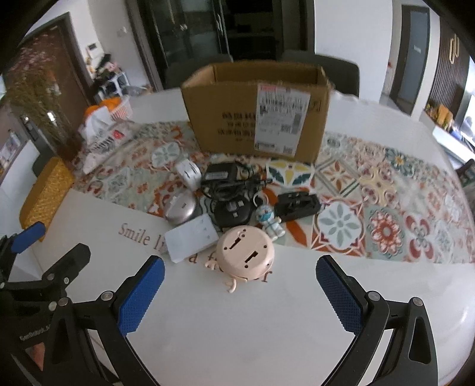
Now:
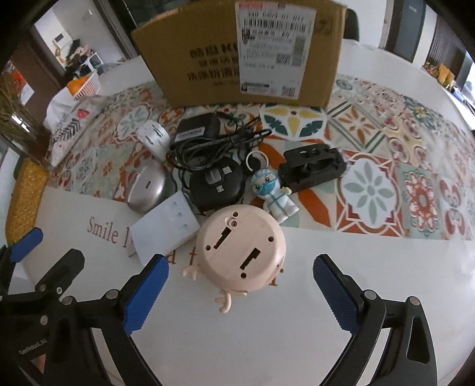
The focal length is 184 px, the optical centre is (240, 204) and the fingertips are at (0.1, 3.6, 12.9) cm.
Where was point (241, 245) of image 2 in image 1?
[246, 248]
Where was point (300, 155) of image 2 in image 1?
[288, 198]
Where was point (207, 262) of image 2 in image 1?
[223, 257]
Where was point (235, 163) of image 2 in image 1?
[246, 199]
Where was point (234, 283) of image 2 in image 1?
[239, 271]
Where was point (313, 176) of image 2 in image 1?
[296, 212]
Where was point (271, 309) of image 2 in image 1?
[262, 298]
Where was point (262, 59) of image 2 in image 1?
[271, 127]
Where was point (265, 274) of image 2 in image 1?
[260, 267]
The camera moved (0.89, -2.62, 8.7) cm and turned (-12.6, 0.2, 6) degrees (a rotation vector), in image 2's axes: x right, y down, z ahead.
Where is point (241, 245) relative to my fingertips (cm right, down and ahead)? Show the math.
Same point in image 1: (246, 248)
Lens distortion: small
Corrected for the turn = (246, 248) rotated by (12.6, -0.2, -6) degrees = (248, 206)
Disparity in y = 206 - 245 = -39 px
Pixels from centre = 206 - 204 = 2 px
Depth = (focal length * move down - pixels from centre * move ahead) / disparity = (184 * (-2.62) - 2 * 8.7) / (-39) = (-482.08 - 17.4) / (-39) = -499.48 / (-39) = 12.8 cm
Right of the camera = (x - centre x) * depth / focal length = (241 - 240) * 12.8 / 184 = 0.1 cm
Down from the camera = (y - centre y) * depth / focal length = (245 - 204) * 12.8 / 184 = 2.9 cm
From the fingertips = (right, down, depth) - fingertips = (0.1, 2.9, 12.8) - (0.1, 3.6, 12.9) = (0.0, -0.7, -0.1) cm
Between the fingers? yes
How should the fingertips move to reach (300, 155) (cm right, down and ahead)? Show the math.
Same point in image 1: (288, 198)
Lens distortion: too large to triangulate
Estimated depth ≈ 13.5 cm
Right of the camera ≈ 4.8 cm
Down from the camera ≈ -3.8 cm
From the fingertips = (right, down, depth) - fingertips = (4.8, -3.8, 13.5) - (0.1, 3.6, 12.9) = (4.7, -7.4, 0.6) cm
Between the fingers? no
